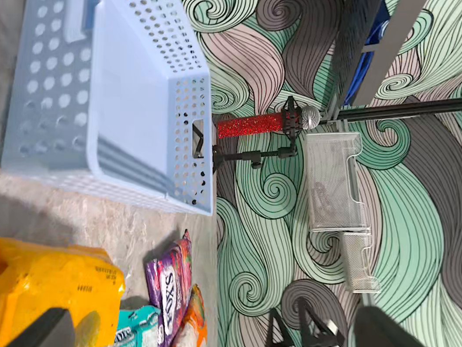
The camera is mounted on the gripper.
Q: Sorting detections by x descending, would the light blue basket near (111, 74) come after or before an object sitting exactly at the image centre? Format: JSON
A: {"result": "after"}
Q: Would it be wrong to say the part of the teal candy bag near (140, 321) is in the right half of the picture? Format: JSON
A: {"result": "yes"}
